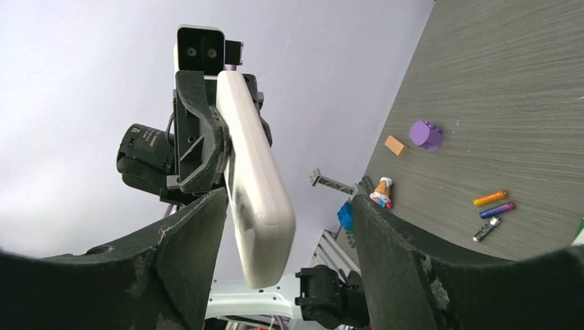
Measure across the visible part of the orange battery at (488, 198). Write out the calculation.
Physical span ≈ 4.1 cm
Edge pixels: (474, 203), (505, 193)
Span in the image = √((505 - 474)² + (203 - 193)²) = 33 px
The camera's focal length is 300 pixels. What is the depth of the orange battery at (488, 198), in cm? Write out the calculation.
Depth = focal length × physical span / span in the image = 300 × 4.1 / 33 = 37.3 cm
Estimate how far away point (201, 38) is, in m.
0.266
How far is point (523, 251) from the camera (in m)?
0.346
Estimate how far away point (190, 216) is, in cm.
10.6
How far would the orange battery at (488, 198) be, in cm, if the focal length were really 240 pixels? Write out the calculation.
Depth = focal length × physical span / span in the image = 240 × 4.1 / 33 = 29.8 cm
